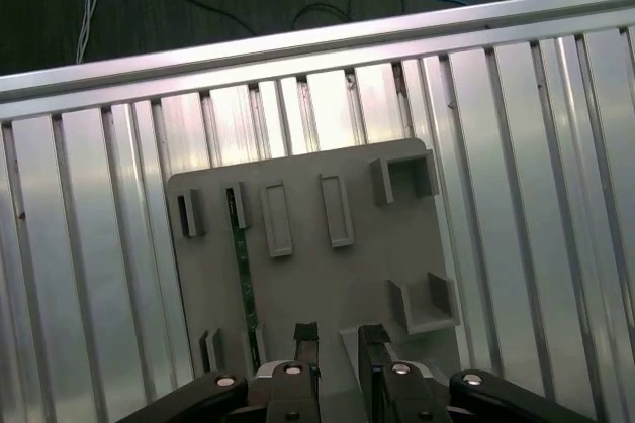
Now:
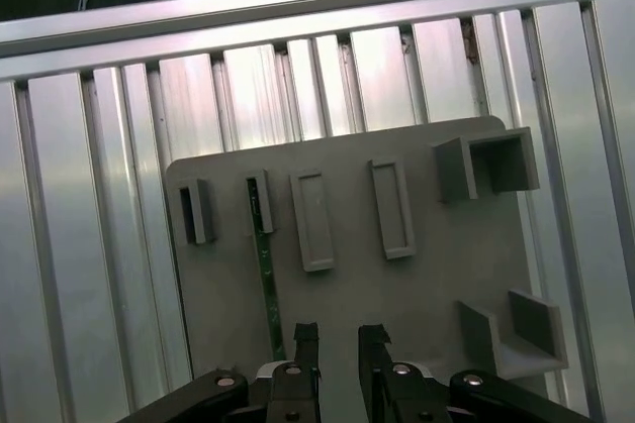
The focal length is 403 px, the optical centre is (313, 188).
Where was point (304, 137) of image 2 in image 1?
[272, 155]
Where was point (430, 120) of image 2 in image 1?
[367, 141]
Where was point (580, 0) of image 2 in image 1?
[486, 47]
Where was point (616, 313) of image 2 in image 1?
[512, 288]
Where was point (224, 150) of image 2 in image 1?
[211, 166]
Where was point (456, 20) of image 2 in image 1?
[389, 64]
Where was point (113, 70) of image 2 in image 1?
[126, 105]
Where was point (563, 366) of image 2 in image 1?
[457, 324]
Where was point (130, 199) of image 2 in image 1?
[140, 203]
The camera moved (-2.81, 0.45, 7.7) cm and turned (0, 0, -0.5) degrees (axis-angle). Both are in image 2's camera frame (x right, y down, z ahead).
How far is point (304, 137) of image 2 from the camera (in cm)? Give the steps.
In image 1: (272, 155)
Lens distortion: small
Without the rotation = (272, 155) rotated by (0, 0, 0.5) degrees = (272, 155)
Shift in x = 272 - 304 = -32 px
Pixels from centre = 272 - 313 = -41 px
Depth = (focal length * move right - pixels from centre * move ahead) / shift = (403 * (-2.81) - (-41) * 7.7) / (-32) = (-1132.43 - (-315.7)) / (-32) = -816.73 / (-32) = 25.5 cm
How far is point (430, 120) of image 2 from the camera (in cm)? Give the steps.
In image 1: (367, 141)
Lens distortion: small
Without the rotation = (367, 141) rotated by (0, 0, 0.5) degrees = (367, 141)
Shift in x = 367 - 430 = -63 px
Pixels from centre = 367 - 313 = 54 px
Depth = (focal length * move right - pixels from centre * move ahead) / shift = (403 * (-2.81) - 54 * 7.7) / (-63) = (-1132.43 - 415.8) / (-63) = -1548.23 / (-63) = 24.6 cm
